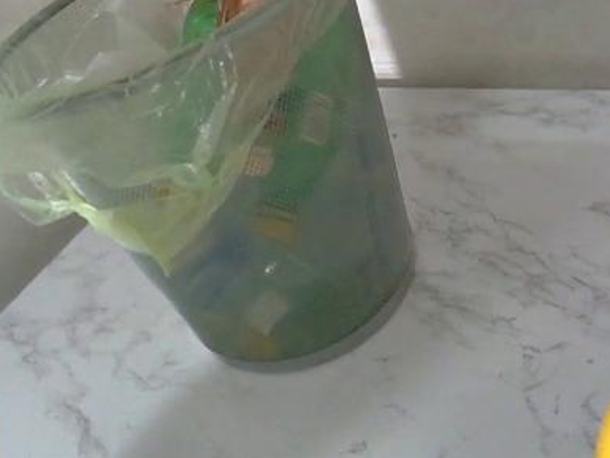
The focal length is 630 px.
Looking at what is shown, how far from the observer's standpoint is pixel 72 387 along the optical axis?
0.571 m

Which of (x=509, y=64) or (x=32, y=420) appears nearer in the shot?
(x=32, y=420)

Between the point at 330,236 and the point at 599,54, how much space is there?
39.1 cm

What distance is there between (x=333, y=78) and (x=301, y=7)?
0.057m

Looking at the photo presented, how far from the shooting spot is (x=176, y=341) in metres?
0.569

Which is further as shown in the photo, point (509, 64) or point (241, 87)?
point (509, 64)

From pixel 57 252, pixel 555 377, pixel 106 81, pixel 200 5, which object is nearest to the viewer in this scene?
pixel 106 81

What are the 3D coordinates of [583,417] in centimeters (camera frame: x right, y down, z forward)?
(17.4, 11.7, 39.9)

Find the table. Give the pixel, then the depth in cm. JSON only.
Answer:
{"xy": [542, 332], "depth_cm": 45.2}

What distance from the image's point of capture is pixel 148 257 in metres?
0.419

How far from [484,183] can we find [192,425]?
33.4cm

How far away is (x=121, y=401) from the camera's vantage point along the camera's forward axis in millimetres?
538

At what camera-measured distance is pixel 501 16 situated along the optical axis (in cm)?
64.5

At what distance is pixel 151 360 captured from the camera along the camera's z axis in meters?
0.561

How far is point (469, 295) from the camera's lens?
1.627ft

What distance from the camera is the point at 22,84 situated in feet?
1.404

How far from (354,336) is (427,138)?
265 mm

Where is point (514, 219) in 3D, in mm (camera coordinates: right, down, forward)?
(178, -9, 537)

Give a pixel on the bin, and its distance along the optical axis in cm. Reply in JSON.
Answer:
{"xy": [328, 267], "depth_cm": 43.4}
